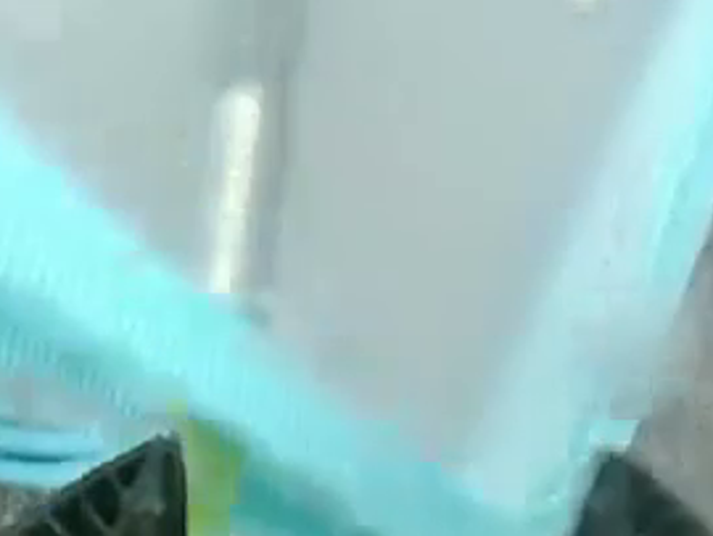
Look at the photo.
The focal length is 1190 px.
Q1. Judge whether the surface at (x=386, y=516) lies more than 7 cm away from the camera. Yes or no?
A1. Yes.

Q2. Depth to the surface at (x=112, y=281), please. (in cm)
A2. 11.9 cm.

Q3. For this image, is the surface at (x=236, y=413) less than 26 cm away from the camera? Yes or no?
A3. Yes.

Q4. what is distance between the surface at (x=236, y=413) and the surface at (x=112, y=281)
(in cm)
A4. 1.9 cm.

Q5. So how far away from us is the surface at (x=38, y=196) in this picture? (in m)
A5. 0.117 m.

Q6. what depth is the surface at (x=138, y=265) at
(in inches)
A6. 4.8 in.

